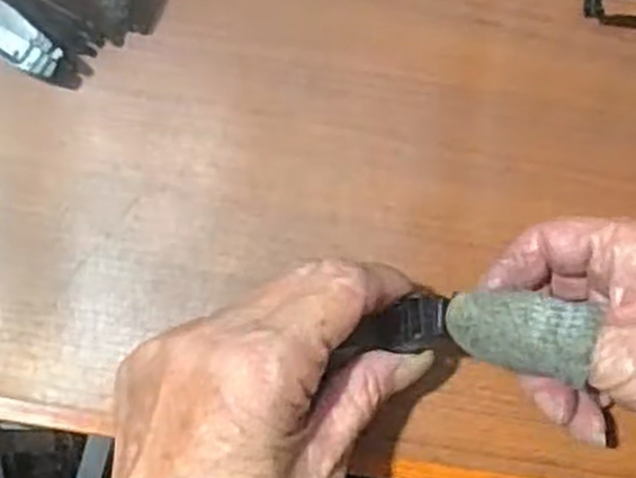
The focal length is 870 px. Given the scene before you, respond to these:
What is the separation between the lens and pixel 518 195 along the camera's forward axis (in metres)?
0.34

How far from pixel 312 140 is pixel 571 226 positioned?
0.11 m

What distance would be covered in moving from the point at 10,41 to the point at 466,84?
17.0 centimetres

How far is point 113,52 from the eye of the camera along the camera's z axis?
0.34 metres

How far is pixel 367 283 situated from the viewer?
0.885 ft

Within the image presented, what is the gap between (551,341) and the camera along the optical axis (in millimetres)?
267

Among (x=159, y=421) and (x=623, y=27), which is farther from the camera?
(x=623, y=27)

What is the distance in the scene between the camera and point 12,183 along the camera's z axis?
335 mm

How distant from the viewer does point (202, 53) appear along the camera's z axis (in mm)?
348

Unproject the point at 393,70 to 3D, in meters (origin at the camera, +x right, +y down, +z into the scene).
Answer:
(0.031, -0.067, 0.348)

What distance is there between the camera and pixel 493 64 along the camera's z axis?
350 millimetres

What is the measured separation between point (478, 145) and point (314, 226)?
74 millimetres

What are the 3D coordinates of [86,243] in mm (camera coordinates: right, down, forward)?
(-83, 2, 331)

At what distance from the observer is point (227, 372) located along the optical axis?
250 millimetres

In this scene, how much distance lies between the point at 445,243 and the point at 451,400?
60mm

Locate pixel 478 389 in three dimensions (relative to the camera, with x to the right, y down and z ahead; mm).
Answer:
(62, 58, 330)

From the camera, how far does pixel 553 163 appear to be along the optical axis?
1.137 ft

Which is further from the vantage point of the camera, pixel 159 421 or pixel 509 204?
pixel 509 204

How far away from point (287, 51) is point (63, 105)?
0.09 metres
